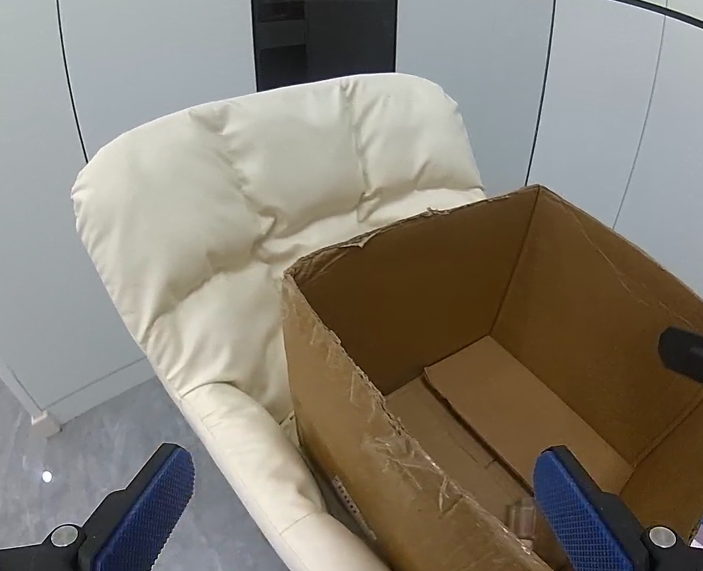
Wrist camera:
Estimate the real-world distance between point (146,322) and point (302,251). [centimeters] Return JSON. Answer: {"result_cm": 20.5}
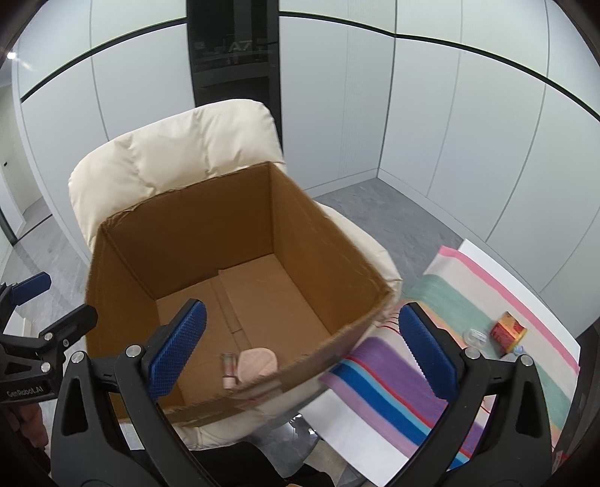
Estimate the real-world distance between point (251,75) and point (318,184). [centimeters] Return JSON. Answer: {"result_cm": 74.8}
